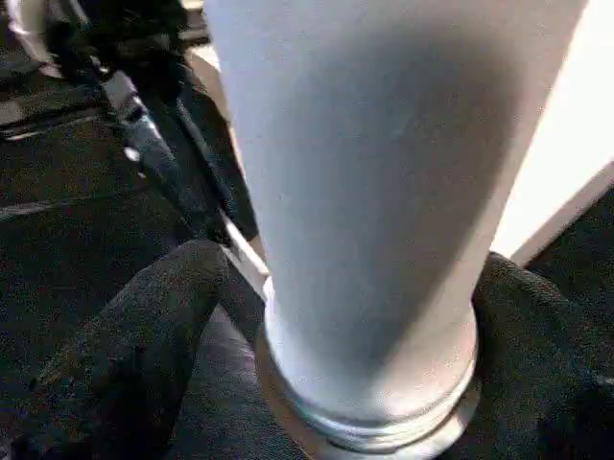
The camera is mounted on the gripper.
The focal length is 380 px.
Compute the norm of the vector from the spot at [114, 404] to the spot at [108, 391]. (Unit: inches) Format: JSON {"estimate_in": 0.1}
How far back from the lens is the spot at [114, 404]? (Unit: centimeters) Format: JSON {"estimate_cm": 6.3}
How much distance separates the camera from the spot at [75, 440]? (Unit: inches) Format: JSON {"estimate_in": 2.2}
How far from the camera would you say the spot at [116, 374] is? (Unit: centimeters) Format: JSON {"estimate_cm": 6.4}
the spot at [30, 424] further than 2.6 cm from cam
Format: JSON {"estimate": true}
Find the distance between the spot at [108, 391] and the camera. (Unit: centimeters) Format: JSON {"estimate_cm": 6.3}
